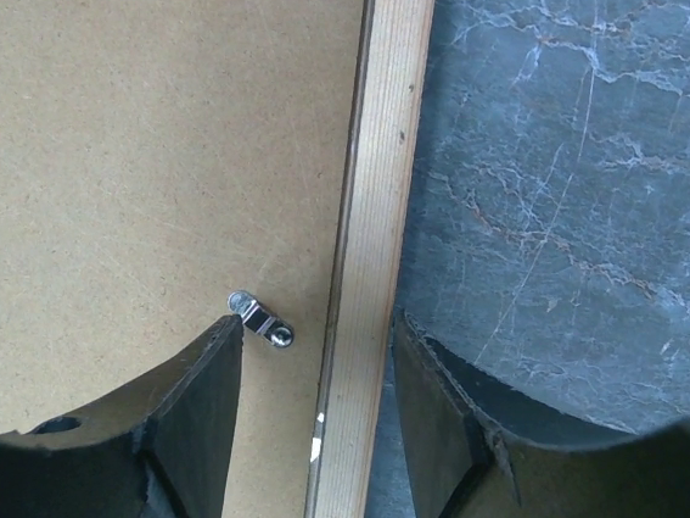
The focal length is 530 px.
The straight-line distance between the gripper tips and the small metal clip is 2.0 cm.
